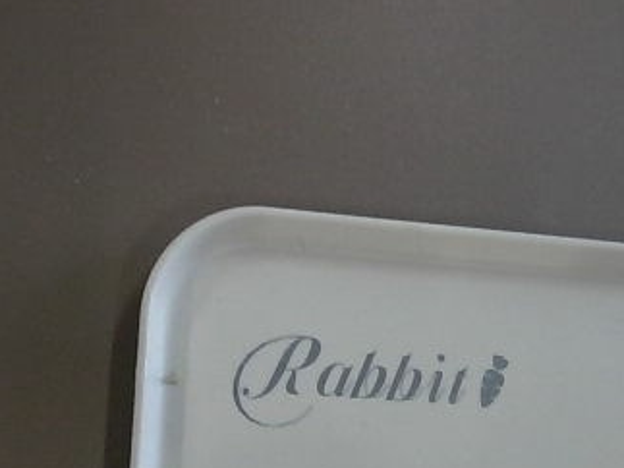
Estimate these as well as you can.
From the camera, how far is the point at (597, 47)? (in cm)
roughly 33.2 cm
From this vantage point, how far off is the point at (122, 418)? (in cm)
roughly 25.6 cm
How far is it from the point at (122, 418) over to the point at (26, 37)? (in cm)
roughly 12.1 cm
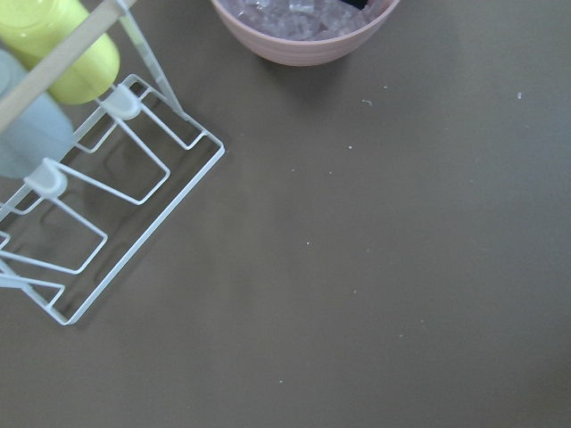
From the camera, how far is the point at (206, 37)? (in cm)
roughly 46.2 cm
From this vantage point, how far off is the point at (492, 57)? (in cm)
roughly 46.2 cm
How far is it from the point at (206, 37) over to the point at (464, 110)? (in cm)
roughly 29.4 cm
